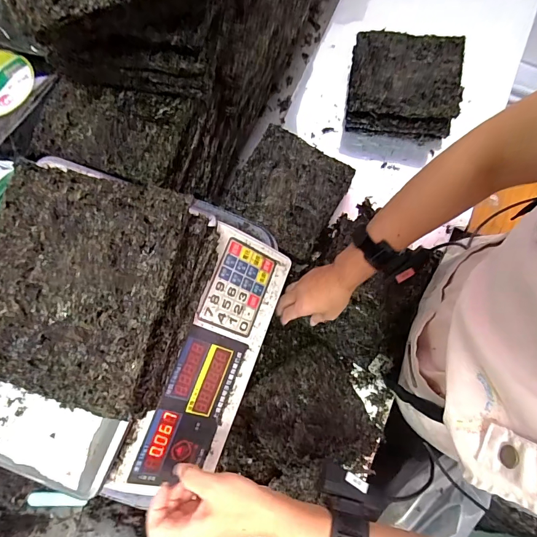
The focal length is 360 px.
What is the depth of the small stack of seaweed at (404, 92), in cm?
71.4
